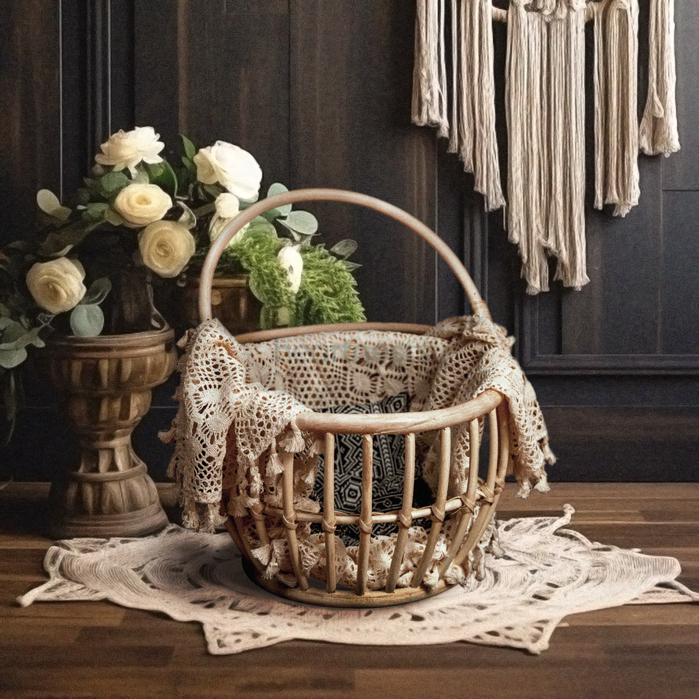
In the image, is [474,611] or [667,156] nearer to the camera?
[474,611]

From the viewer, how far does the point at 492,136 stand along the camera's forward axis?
210 cm

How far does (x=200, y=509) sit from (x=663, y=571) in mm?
849

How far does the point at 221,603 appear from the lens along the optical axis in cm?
142

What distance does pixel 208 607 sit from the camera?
4.64 feet

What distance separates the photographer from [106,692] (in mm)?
1157

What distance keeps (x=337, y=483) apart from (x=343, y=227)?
0.73 metres

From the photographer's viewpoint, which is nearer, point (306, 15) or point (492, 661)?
point (492, 661)

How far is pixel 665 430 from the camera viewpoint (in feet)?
7.25

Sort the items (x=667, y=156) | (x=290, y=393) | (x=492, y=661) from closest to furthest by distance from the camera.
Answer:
(x=492, y=661), (x=290, y=393), (x=667, y=156)

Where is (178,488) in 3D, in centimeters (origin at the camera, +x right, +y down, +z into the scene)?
(-29, 24, 144)

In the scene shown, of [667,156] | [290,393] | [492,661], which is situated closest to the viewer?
[492,661]

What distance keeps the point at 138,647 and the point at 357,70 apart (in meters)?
1.49

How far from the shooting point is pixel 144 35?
2.13 meters

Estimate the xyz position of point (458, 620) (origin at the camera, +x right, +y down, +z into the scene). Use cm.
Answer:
(18, 44, 136)

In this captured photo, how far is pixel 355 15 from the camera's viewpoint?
214cm

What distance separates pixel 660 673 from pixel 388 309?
1.20 metres

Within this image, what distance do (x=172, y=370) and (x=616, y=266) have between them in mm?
1151

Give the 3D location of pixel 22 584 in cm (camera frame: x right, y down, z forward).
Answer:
(-59, 42, 152)

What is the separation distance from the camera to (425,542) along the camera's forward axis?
1.45 metres

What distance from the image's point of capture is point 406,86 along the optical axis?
2.15 m

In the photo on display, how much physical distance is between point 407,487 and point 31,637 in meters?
0.63
